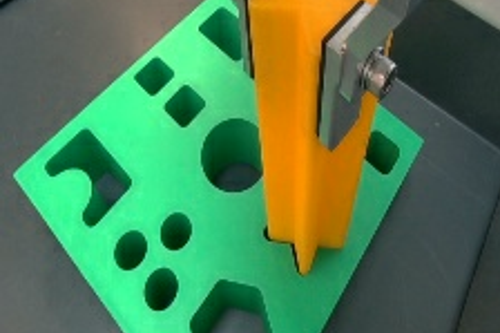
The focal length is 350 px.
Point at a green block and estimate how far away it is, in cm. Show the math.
Position in the image: (170, 271)
Opposite edges: (120, 79), (330, 311)
Span in the image = √((330 - 120)² + (311 - 79)²) = 313 px
Real span ≈ 23.0 cm
Distance from the camera = focal length · real span / span in the image = 350 · 23.0 / 313 = 25.7 cm
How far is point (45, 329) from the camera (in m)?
0.266
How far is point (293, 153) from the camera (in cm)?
17.2
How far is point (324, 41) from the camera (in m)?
0.117
